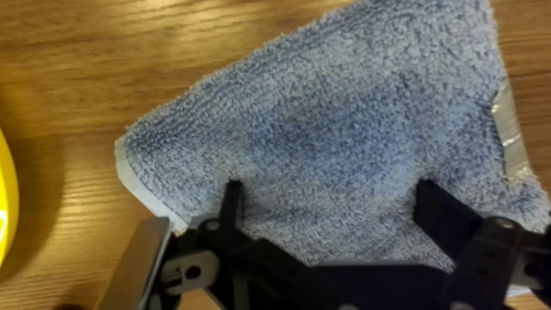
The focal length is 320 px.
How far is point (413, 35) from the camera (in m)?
0.137
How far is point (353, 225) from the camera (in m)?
0.164
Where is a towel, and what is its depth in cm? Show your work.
Pixel: (336, 120)
Opposite edges: (151, 210), (513, 103)
Size in pixels = √((513 - 151)² + (210 - 103)²) = 377 px
Physical size ≈ 18.3 cm
Depth = focal length · physical size / size in pixels = 320 · 18.3 / 377 = 15.5 cm
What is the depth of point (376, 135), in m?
0.151
